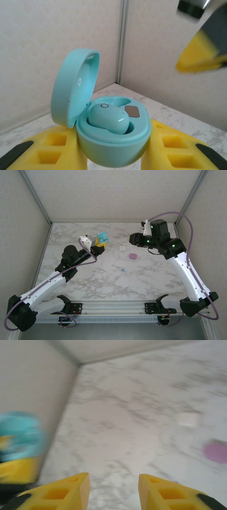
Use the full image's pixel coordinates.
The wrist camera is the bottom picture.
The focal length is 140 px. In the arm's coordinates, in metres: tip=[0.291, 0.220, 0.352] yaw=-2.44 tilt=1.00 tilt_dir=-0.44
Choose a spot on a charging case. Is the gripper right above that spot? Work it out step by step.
Charging case: pixel (20, 435)
Spot straight below the gripper: (186, 485)
Gap right in the picture: about -0.137 m
Gap up in the picture: about 0.054 m
Picture right, in the arm's axes = (cos(yaw), sin(yaw)) = (cos(-2.44), sin(-2.44)) = (-0.764, -0.645)
Picture up, in the arm's axes = (-sin(yaw), cos(yaw)) = (0.645, -0.764)
Move = gap right * picture right + gap up * picture up = -0.137 * (-0.764, -0.645) + 0.054 * (0.645, -0.764) = (0.139, 0.047) m
New position = tip + move = (0.291, 0.220) + (0.139, 0.047) = (0.430, 0.267) m
Distance to move = sqrt(0.139^2 + 0.047^2) = 0.147 m
Lined up (within 0.02 m)? 0.147 >= 0.02, so no
